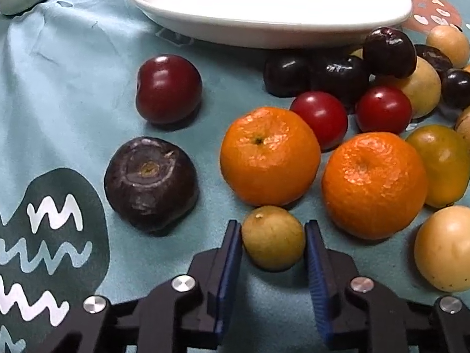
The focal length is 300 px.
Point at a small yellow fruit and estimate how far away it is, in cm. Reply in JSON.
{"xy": [272, 234], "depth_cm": 10.3}
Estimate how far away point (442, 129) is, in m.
0.132
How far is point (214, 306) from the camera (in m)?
0.073
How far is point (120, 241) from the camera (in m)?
0.122
